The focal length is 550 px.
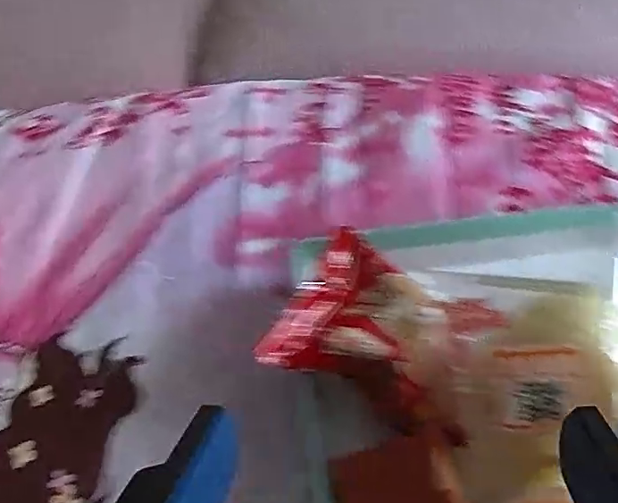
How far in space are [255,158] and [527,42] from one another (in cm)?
25.3

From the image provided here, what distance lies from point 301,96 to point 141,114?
0.361 ft

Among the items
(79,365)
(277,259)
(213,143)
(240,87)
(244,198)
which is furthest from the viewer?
(240,87)

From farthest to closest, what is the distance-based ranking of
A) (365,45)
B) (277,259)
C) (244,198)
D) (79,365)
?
1. (365,45)
2. (244,198)
3. (277,259)
4. (79,365)

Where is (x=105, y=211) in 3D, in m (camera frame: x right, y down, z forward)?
(-0.119, -0.024, 0.305)

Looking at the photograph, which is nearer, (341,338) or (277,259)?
(341,338)

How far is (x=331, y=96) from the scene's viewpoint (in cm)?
36.3

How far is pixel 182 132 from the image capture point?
342mm

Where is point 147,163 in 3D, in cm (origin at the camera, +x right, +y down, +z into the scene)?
(-10.0, -5.4, 32.6)

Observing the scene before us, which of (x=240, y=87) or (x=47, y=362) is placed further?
(x=240, y=87)

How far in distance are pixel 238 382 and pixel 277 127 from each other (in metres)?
0.17

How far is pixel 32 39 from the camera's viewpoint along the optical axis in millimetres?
489

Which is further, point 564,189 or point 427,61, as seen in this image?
point 427,61

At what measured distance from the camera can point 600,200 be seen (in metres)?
0.29

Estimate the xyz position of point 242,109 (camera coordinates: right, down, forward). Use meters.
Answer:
(-0.046, -0.094, 0.357)

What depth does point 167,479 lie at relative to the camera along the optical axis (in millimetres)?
86

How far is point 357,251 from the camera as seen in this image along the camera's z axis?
0.700 feet

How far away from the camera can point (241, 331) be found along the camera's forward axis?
9.79 inches

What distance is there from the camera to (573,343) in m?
0.14

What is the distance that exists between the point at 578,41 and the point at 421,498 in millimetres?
405

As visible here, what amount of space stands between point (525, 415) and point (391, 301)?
6.2 cm

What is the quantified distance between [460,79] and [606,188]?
134 mm

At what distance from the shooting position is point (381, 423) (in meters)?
0.20
